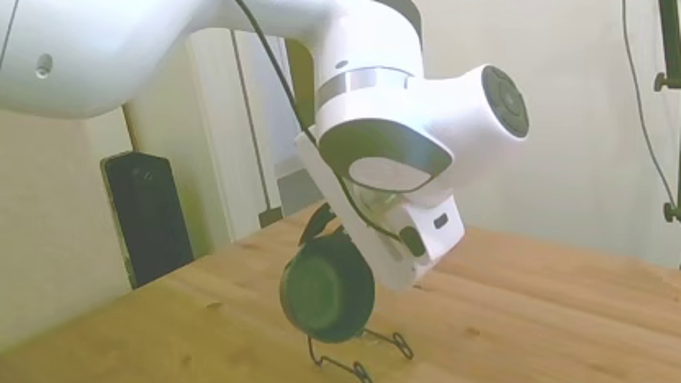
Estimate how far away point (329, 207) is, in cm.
70.6
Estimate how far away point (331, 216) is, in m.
0.709
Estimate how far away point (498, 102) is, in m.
0.525
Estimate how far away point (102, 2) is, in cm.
39.3
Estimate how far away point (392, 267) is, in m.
0.667
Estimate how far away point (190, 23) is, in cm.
47.6
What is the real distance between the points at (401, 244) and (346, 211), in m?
0.081
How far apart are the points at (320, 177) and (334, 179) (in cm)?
2.1
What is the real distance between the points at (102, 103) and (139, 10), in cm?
6.4
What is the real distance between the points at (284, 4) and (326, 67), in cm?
6.1
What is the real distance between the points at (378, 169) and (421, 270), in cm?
16.5
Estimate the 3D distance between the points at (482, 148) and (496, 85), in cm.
5.3
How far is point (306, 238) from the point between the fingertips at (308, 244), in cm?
2.4
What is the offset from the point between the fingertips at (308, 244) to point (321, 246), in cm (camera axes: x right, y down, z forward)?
2.1, -0.4, -3.2
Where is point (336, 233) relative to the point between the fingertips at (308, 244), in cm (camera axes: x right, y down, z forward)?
4.0, -2.3, -5.4
